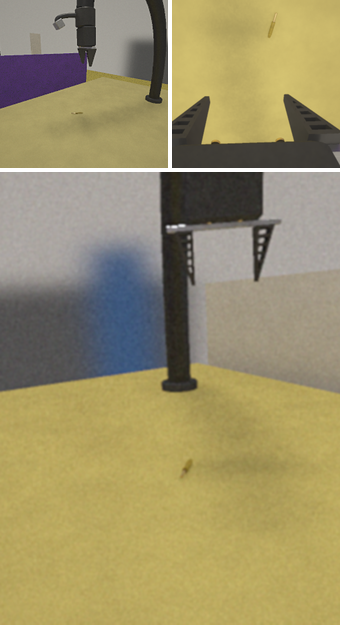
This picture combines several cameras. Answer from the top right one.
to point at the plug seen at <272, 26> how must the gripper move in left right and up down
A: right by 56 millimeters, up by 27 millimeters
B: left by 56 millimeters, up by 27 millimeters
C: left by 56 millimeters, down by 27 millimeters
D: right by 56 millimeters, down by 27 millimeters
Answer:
A
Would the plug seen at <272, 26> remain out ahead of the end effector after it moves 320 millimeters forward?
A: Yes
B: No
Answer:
B
